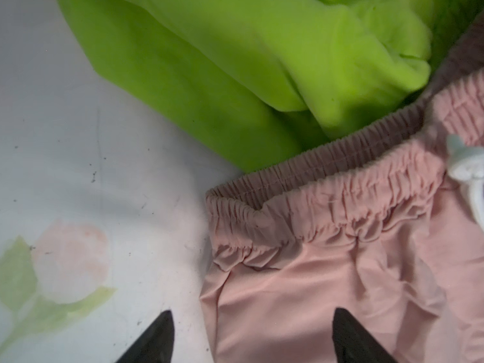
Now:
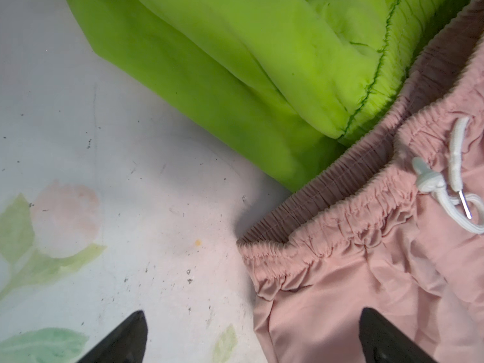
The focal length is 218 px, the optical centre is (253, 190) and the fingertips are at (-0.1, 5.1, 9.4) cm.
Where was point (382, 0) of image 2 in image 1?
[431, 1]
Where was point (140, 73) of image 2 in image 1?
[150, 97]
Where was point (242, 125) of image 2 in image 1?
[267, 154]
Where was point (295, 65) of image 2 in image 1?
[336, 88]
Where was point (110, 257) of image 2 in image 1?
[121, 300]
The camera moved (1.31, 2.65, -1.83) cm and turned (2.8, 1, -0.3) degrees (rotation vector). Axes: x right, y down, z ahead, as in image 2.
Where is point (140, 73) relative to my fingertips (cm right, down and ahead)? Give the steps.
Match in image 1: (150, 97)
Lens distortion: small, but non-square pixels can throw off triangulation
Depth ≈ 13.3 cm
Right of the camera ≈ -6.9 cm
Down from the camera ≈ -6.7 cm
From the fingertips = (right, down, depth) − fingertips = (-6.9, -6.7, 13.3) − (-0.1, 5.1, 9.4) = (-6.8, -11.8, 3.9) cm
If I closed now, would that point be between the fingertips? no
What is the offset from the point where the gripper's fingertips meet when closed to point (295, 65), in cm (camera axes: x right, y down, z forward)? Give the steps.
Match in image 1: (336, 88)
Lens distortion: small
Without the rotation = (336, 88) rotated by (-2.8, -1, 0.3) degrees = (330, 102)
Disparity in y = 102 − 65 = 37 px
Pixels from centre = 102 − 190 = -88 px
Depth = (focal length × move down − pixels from centre × move ahead) / disparity = (218 × 2.65 − (-88) × (-1.83)) / 37 = (577.7 − 161.04) / 37 = 416.66 / 37 = 11.3 cm
Right of the camera ≈ 2.2 cm
Down from the camera ≈ -6.1 cm
From the fingertips = (right, down, depth) − fingertips = (2.2, -6.1, 11.3) − (-0.1, 5.1, 9.4) = (2.3, -11.2, 1.9) cm
If I closed now, would that point be between the fingertips? no
